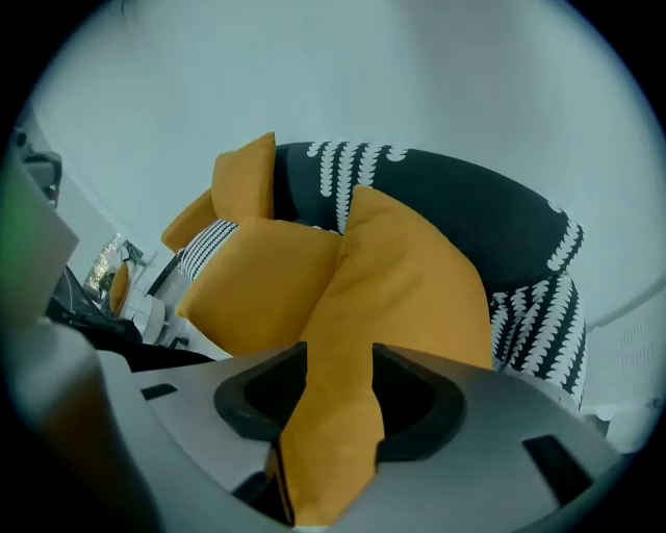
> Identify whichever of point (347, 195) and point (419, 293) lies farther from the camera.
Of point (347, 195) and point (419, 293), the one sitting further away is point (347, 195).
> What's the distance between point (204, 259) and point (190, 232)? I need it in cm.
The actual distance between point (204, 259) and point (190, 232) is close to 31.1 centimetres.
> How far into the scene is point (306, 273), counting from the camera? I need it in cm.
From where the picture was taken, point (306, 273) is about 31.0 centimetres away.
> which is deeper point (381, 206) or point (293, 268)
Comparing point (381, 206) with point (293, 268), the object at greater depth is point (293, 268).
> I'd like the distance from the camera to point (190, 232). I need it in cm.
The distance between the lens and point (190, 232) is 74.2 centimetres.
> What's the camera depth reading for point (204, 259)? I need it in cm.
From the viewpoint of this photo, point (204, 259) is 63.7 centimetres away.
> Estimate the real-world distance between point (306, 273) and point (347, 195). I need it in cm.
Measured point to point, point (306, 273) and point (347, 195) are 28.4 centimetres apart.
